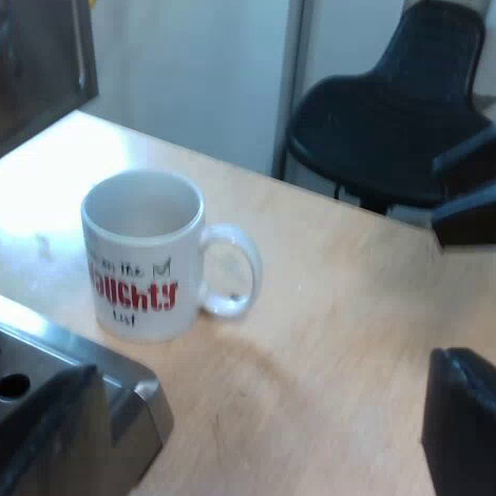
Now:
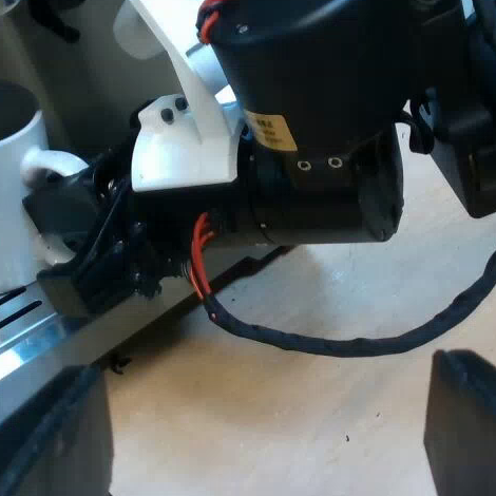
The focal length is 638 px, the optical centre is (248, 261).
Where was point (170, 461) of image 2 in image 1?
out of view
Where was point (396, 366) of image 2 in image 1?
out of view
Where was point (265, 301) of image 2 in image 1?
out of view
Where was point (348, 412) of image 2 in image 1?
out of view
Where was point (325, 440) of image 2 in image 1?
out of view
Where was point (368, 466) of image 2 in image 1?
out of view
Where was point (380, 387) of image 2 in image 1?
out of view
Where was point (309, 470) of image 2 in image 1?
out of view
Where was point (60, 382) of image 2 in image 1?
on the gripper
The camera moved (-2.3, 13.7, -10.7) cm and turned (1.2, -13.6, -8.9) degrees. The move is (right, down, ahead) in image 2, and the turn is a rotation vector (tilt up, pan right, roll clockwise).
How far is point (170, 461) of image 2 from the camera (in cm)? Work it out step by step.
Same point in image 1: out of view, so can't triangulate
Depth by eye ~ 35.2 cm
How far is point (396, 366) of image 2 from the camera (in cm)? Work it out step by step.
Same point in image 1: out of view, so can't triangulate
Depth by eye ~ 40.7 cm
